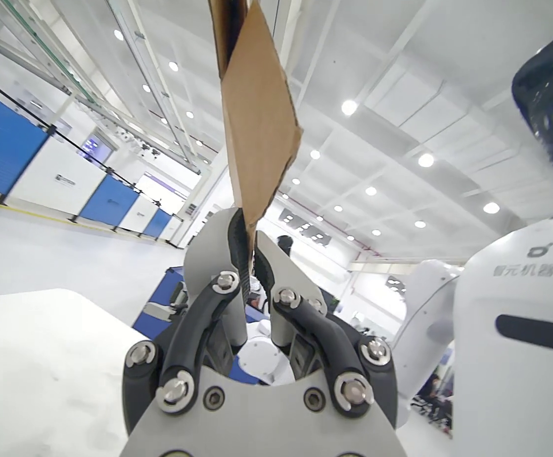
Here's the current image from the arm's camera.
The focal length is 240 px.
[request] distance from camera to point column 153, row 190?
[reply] about 717.9 cm
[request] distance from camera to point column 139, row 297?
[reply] about 256.7 cm
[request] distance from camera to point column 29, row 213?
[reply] about 272.4 cm
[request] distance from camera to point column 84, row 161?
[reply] about 329.9 cm
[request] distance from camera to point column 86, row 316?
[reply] about 54.9 cm
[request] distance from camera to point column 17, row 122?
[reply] about 217.9 cm
